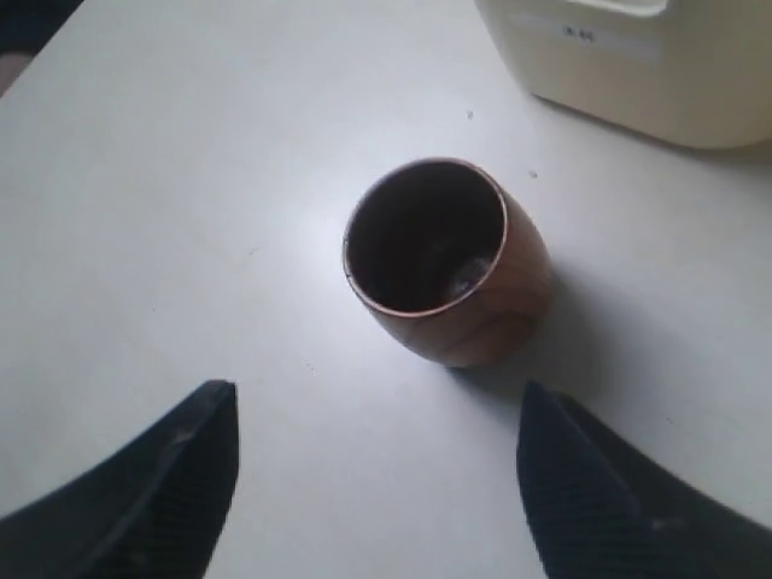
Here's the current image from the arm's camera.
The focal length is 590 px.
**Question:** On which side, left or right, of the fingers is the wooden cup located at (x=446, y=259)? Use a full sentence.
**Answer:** Horizontally, the wooden cup located at (x=446, y=259) is offset from the gripper to the right.

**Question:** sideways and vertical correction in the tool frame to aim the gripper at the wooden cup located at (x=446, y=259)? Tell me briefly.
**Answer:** Go 32 millimeters to the right and 25 millimeters down.

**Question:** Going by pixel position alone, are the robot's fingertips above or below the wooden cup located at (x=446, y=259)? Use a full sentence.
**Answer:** In the photo, the robot's fingertips are below the wooden cup located at (x=446, y=259).

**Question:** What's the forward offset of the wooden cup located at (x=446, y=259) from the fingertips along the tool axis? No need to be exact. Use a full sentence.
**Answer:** Measured along the approach axis, the fingertips are short of the wooden cup located at (x=446, y=259) by 163 millimeters.

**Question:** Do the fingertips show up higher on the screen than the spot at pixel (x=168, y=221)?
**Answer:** No.

